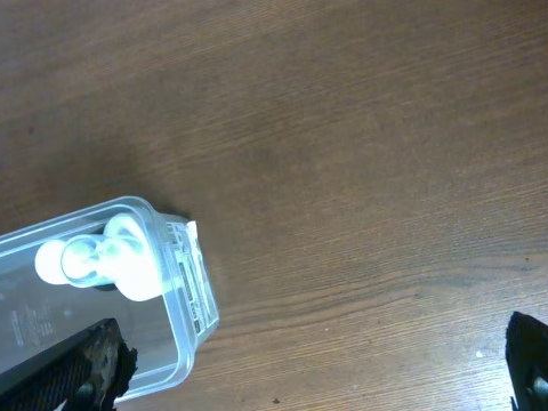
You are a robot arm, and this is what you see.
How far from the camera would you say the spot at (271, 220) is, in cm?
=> Around 34.4 cm.
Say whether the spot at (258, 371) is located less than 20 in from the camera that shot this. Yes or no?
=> yes
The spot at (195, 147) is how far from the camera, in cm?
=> The spot at (195, 147) sits about 36.1 cm away.
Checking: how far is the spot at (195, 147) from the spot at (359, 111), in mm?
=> I get 158 mm.
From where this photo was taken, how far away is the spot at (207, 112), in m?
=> Estimated at 0.361 m.
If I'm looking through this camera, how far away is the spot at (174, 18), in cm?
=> Close to 37.3 cm.
